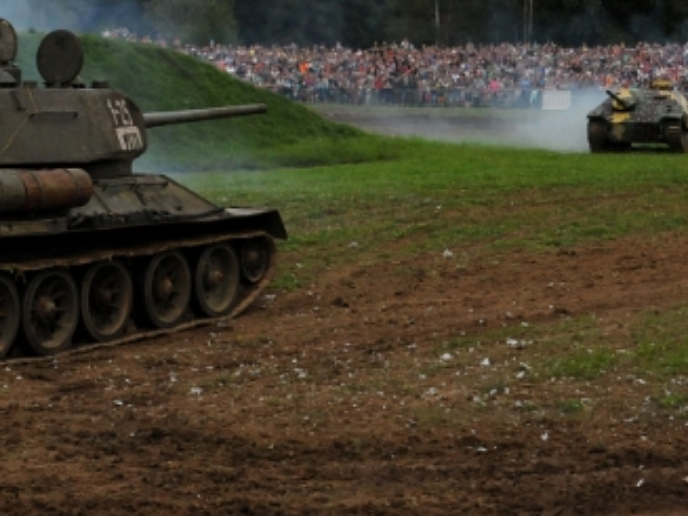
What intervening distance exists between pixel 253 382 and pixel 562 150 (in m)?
26.9

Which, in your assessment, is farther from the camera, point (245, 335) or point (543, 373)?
point (245, 335)

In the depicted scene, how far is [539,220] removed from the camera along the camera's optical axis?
73.8 feet

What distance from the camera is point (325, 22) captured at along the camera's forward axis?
2837 inches

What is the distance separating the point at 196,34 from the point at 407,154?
77.4ft

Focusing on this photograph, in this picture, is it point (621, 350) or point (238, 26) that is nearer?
point (621, 350)

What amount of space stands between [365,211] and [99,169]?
8.46 metres

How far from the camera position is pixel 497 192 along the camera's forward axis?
25.9 metres

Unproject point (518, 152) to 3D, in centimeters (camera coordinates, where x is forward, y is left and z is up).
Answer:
(3581, -407, 245)

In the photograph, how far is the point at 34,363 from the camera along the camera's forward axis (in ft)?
44.6

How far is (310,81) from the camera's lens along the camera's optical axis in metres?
57.1

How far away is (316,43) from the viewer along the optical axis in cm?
7097

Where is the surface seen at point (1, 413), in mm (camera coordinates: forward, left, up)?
(11290, 2477, -1118)

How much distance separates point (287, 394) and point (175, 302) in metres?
4.05

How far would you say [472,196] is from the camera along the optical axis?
25.3 meters

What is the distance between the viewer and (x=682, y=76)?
2188 inches

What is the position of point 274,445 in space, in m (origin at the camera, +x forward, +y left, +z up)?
(10.10, 0.45, -1.20)

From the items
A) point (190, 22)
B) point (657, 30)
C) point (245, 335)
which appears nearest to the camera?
point (245, 335)

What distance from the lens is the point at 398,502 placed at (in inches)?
347

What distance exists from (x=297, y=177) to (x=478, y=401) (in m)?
18.2

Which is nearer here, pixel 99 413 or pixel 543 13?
pixel 99 413

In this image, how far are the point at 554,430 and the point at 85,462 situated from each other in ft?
10.2

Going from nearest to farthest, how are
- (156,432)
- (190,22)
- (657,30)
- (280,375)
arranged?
(156,432) < (280,375) < (190,22) < (657,30)
